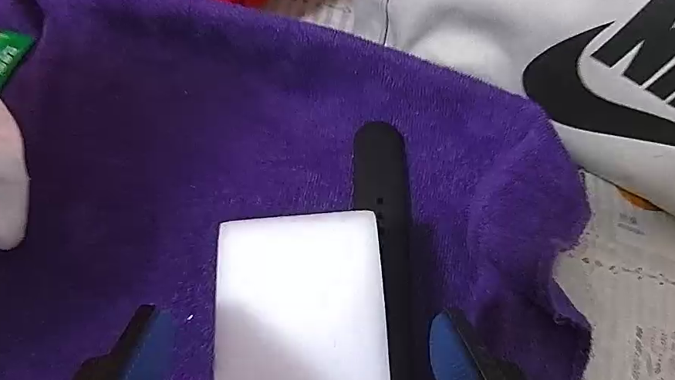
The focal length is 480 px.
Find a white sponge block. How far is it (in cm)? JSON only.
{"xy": [301, 351], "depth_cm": 12.5}
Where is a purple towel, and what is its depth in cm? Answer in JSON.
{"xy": [168, 114], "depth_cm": 20.5}
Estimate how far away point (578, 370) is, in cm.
12.3
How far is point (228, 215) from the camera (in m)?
0.182
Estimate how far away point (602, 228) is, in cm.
18.2
